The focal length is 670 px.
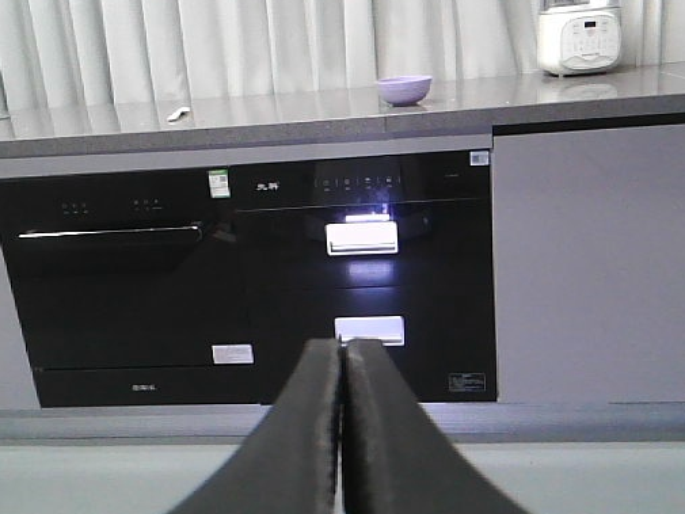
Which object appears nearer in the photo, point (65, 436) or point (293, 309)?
point (293, 309)

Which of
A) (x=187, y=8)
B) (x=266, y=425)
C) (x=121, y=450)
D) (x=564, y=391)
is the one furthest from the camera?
(x=187, y=8)

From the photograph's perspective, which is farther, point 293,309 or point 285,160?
point 293,309

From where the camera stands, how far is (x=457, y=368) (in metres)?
1.63

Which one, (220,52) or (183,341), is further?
(220,52)

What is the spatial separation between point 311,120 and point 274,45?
2.173ft

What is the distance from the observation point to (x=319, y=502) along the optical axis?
7.1 cm

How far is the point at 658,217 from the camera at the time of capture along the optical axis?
1.43 meters

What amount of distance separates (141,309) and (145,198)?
289 millimetres

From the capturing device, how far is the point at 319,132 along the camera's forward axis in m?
1.45

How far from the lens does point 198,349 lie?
169.1 cm

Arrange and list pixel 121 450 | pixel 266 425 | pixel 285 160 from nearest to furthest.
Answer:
1. pixel 266 425
2. pixel 285 160
3. pixel 121 450

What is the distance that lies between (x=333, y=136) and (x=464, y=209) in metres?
0.33

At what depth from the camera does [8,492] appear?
1.66 metres

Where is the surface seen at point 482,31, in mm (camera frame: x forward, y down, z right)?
(1936, -660, 408)

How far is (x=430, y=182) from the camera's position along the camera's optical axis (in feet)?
4.82

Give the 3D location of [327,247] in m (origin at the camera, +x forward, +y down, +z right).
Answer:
(1.554, -0.022, -0.035)

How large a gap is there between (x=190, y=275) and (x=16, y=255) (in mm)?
430

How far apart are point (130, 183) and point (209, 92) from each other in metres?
0.65

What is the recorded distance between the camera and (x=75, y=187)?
1569 millimetres

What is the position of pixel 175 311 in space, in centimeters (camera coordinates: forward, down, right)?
(165.8, 13.3, -41.0)

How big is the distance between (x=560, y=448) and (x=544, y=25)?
3.563 feet

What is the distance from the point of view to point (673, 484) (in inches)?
58.34
